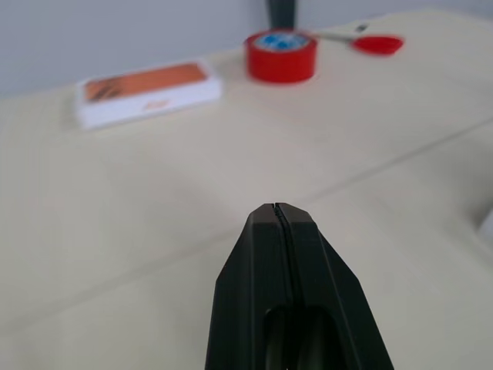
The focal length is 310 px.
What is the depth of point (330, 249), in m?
0.072
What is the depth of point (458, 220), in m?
0.246
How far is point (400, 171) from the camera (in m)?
0.297
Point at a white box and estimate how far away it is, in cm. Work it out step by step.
Pixel: (108, 100)
Edge pixels: (75, 107), (216, 75)
Apparent size = sqrt((216 - 75)**2 + (107 - 75)**2) = 145 px
True size ~ 19.1 cm
Distance from the camera = focal length * true size / apparent size = 310 * 19.1 / 145 = 40.8 cm
